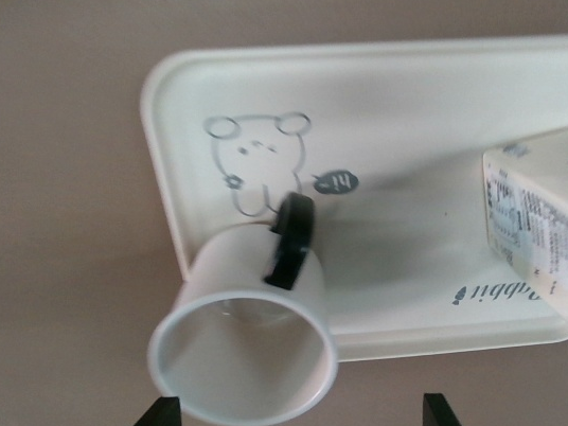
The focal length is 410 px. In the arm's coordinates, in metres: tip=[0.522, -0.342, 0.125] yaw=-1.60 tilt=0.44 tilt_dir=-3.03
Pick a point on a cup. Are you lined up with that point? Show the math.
Cup: at (248, 345)
Going straight down, the gripper lands at: (301, 267)
Offset right in the picture ≈ -0.039 m
Offset up in the picture ≈ -0.059 m
Picture right, in the arm's axes = (cos(yaw), sin(yaw)) = (cos(-1.60), sin(-1.60)) = (-0.029, -1.000)
Picture up, in the arm's axes = (-sin(yaw), cos(yaw)) = (1.000, -0.029)
Move = offset right × picture right + offset up × picture up = -0.039 × (-0.029, -1.000) + (-0.059) × (1.000, -0.029) = (-0.058, 0.041) m
Goal = tip + move = (0.522, -0.342) + (-0.058, 0.041) = (0.464, -0.301) m
Length of the move = √((-0.058)² + 0.041²) = 0.071 m
Lined up (within 0.02 m)? 0.071 ≥ 0.02, so no
